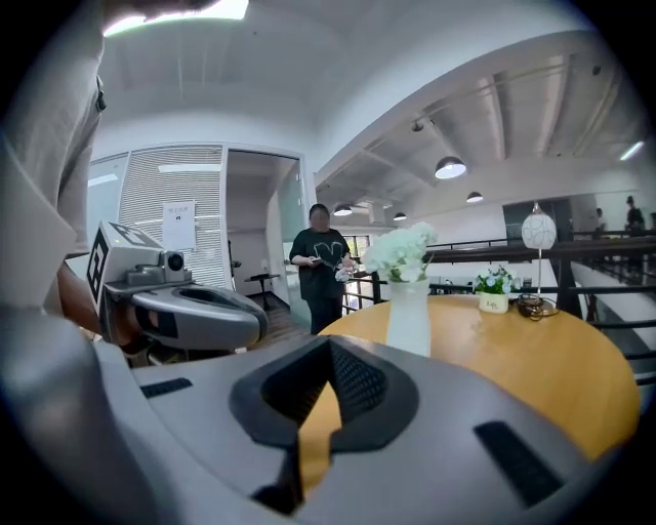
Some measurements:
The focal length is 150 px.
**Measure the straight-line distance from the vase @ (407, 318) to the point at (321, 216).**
45.6 inches.

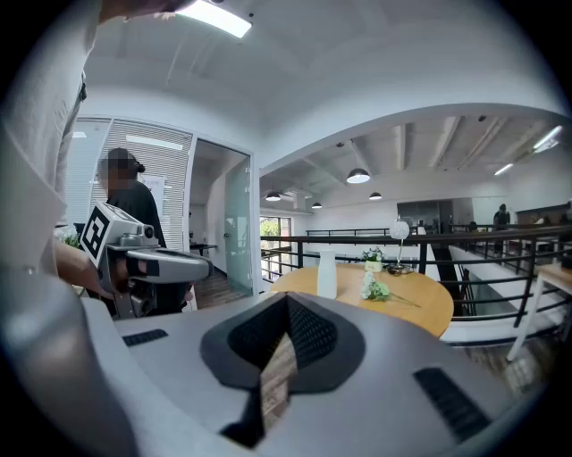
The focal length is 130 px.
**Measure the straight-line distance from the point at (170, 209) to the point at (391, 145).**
207.3 inches.

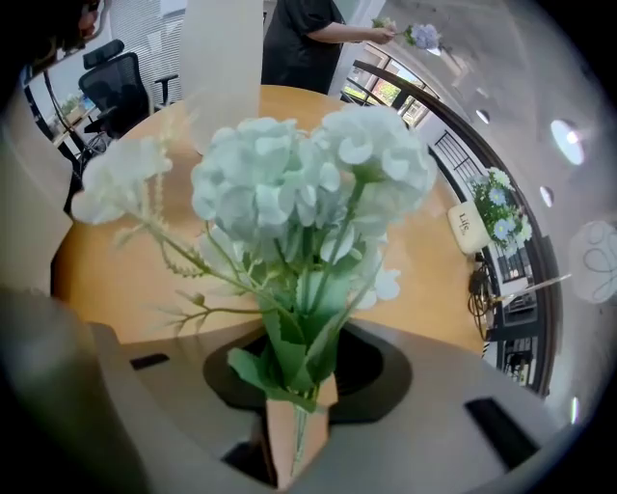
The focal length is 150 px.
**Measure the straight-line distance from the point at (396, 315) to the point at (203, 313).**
7.6 inches.

